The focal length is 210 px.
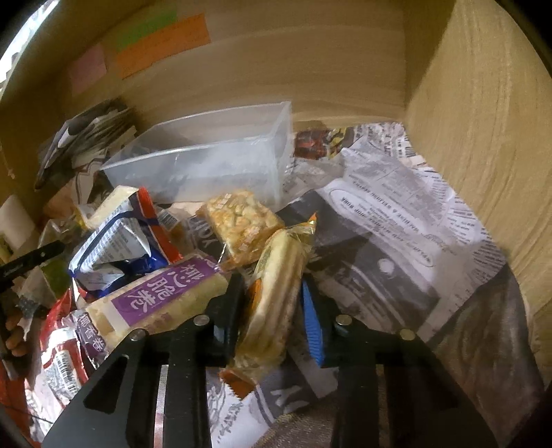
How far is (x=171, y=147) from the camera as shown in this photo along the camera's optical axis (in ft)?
1.212

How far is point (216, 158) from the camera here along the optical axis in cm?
19.6

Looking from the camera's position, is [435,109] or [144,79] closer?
[435,109]

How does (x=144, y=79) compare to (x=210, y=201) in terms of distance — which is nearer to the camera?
(x=210, y=201)

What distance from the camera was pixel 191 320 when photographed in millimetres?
76

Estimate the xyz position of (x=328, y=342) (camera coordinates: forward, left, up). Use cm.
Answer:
(6.7, -2.1, -4.1)

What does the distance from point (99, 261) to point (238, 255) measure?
10.0 cm

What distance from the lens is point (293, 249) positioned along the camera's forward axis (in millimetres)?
121

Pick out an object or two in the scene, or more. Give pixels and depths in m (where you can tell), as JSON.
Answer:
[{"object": "purple snack bar", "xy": [166, 292], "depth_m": 0.109}, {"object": "clear plastic box", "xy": [207, 161]}, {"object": "nutty square", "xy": [240, 224], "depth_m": 0.163}, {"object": "yellow wrapper", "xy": [276, 292], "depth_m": 0.101}]

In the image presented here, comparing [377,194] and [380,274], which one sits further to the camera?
[377,194]

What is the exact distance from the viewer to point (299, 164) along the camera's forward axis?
27.6 centimetres

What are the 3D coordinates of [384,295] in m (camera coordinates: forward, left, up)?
(0.123, -0.077, -0.046)

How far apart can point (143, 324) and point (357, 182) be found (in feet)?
0.796

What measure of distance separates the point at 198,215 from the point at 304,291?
0.535ft

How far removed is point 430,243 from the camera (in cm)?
15.2

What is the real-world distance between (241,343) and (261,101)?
0.349 metres

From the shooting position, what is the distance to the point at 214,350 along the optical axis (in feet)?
0.213

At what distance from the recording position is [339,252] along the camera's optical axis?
0.537 feet
